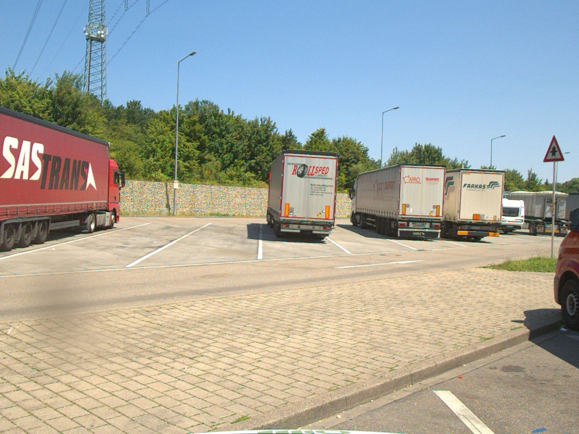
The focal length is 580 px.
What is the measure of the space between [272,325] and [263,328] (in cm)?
25

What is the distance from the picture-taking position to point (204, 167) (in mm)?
54463

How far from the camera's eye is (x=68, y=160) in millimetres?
21871

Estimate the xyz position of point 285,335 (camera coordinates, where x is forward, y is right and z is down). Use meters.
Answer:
(6.69, -0.05, 1.29)

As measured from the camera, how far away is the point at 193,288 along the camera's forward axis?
10979 millimetres

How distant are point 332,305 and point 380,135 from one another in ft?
205

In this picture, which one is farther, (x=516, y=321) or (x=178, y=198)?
(x=178, y=198)

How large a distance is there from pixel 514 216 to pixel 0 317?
43.2 meters

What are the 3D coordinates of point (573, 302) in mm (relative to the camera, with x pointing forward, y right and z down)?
(8407, 4024, 1153)

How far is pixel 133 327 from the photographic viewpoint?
6773 mm

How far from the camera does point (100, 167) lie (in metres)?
26.4

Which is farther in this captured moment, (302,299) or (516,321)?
(302,299)

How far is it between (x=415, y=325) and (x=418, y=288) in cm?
357

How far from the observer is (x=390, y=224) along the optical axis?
114 ft

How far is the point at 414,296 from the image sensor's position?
9.94m

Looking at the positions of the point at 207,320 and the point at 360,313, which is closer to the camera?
the point at 207,320

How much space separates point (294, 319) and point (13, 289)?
5.99 m

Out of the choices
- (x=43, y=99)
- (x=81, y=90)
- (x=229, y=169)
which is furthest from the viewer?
(x=229, y=169)

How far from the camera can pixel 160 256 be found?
17986mm

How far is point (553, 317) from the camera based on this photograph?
8526 millimetres

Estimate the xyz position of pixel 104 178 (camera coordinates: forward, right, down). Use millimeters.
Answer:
(27039, -8630, -1722)

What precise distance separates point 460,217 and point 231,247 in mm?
18269

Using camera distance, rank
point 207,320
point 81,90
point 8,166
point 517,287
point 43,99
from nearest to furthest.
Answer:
point 207,320 < point 517,287 < point 8,166 < point 43,99 < point 81,90
